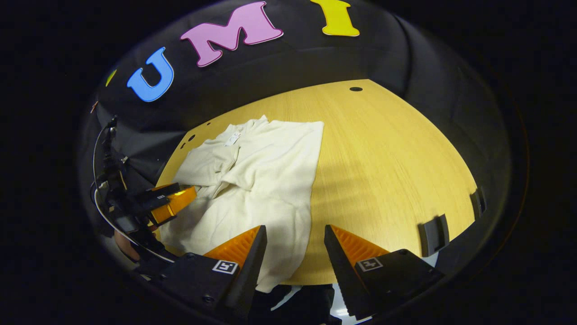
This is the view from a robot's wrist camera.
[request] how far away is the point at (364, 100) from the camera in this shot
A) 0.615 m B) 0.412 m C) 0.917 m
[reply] B) 0.412 m
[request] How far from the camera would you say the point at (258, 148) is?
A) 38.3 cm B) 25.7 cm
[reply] A) 38.3 cm
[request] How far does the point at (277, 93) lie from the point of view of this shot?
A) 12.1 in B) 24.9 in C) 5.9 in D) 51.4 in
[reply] B) 24.9 in
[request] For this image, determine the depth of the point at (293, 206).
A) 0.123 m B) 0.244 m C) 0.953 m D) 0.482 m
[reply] B) 0.244 m
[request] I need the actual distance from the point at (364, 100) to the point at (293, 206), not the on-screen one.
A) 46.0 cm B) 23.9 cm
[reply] A) 46.0 cm
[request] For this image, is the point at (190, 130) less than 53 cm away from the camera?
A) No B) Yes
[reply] A) No
